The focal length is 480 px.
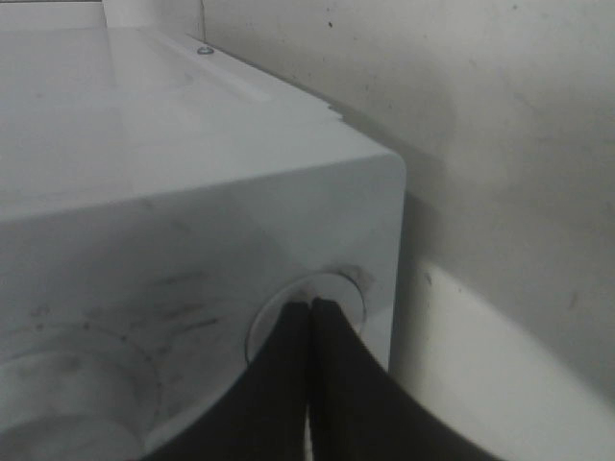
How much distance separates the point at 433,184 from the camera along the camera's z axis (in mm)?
142

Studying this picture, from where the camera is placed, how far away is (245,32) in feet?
0.84

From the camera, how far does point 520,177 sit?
0.11 metres

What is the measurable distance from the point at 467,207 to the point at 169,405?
0.09m

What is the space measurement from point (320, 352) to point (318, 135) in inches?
2.37

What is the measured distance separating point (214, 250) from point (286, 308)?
0.02 meters

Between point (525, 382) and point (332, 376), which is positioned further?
point (525, 382)

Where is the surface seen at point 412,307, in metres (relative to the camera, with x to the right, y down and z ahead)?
(0.036, 0.032, 0.163)

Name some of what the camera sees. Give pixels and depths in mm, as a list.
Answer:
- round control [337, 287]: 127 mm

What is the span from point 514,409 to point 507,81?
0.279 feet

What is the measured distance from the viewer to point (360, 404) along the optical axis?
0.07m

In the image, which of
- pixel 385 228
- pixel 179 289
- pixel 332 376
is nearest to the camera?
pixel 332 376

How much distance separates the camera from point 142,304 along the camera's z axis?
0.335 ft

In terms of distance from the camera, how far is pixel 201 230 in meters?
0.10

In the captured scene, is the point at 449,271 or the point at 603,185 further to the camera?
the point at 449,271

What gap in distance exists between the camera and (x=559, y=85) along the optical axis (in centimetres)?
10.1

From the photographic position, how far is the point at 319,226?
117 millimetres

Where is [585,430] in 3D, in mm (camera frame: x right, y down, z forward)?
(63, 50, 110)
